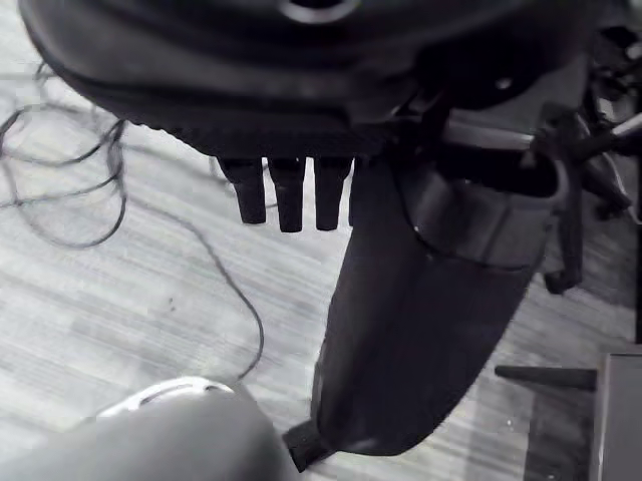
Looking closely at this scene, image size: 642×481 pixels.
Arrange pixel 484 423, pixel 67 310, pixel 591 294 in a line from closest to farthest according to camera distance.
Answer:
pixel 67 310 < pixel 484 423 < pixel 591 294

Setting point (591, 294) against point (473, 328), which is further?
point (591, 294)

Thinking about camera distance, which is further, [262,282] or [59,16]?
[262,282]

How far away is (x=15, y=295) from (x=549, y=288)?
1202 millimetres

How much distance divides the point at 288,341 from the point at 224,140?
0.601 meters

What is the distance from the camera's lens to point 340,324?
0.223ft

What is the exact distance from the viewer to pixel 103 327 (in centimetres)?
55.3

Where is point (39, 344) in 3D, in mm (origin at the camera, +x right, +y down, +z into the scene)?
(-509, 161, 521)

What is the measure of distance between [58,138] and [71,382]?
495mm

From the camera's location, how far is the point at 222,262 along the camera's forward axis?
64.5 cm

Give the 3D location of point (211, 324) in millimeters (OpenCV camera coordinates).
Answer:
(-244, 144, 601)

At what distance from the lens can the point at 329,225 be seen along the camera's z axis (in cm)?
15.4

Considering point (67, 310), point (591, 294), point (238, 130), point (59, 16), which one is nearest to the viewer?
point (59, 16)

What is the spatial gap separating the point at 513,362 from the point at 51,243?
102.5 centimetres

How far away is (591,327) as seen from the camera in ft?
2.753

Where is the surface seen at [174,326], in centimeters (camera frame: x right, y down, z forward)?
(-30.7, 14.4, 58.3)

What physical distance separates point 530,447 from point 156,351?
832mm

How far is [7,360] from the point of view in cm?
50.3

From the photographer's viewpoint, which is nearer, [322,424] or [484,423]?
[322,424]

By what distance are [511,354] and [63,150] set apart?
1106 millimetres

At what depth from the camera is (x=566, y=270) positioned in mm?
832

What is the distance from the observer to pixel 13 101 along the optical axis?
0.639 m

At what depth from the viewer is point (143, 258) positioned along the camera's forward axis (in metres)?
0.608
